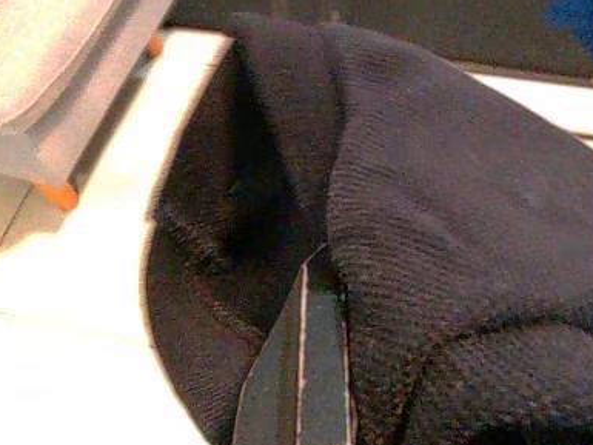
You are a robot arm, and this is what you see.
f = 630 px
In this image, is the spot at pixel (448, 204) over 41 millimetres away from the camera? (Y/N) Y.
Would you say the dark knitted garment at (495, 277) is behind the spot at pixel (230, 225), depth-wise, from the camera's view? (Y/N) N.
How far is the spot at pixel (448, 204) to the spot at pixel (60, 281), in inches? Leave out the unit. 39.2
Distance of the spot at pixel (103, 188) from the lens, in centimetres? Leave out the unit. 110.1
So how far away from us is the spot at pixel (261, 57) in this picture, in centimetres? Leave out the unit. 12.7
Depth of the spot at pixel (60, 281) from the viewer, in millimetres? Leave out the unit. 1006
